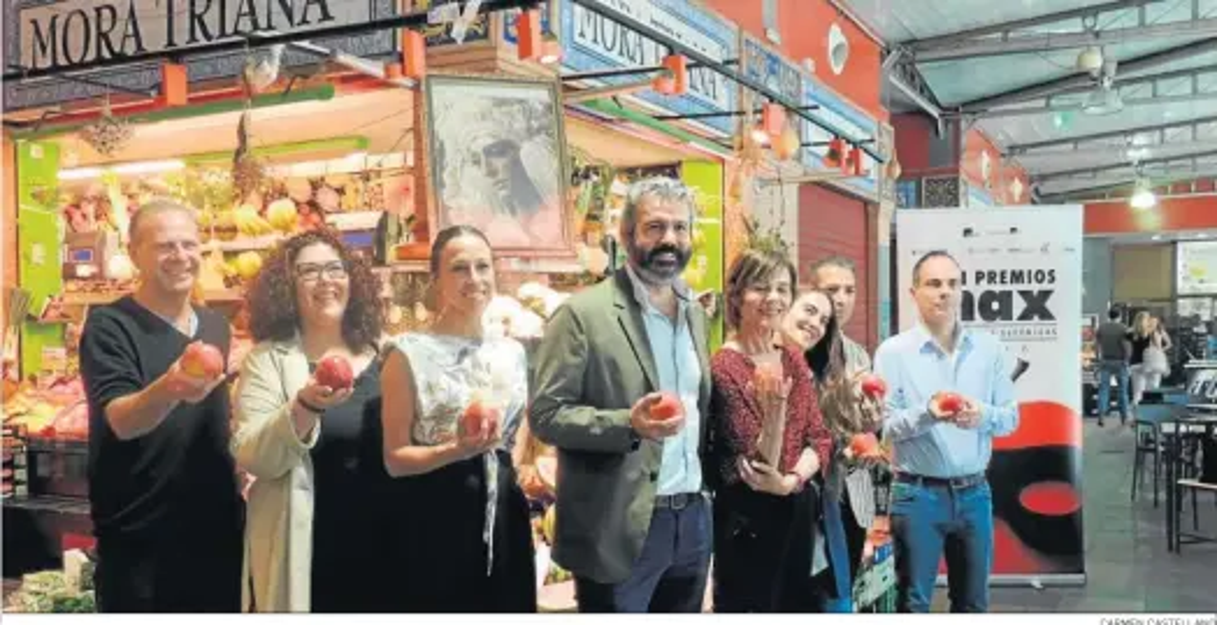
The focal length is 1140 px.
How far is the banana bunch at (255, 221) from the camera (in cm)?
292.7
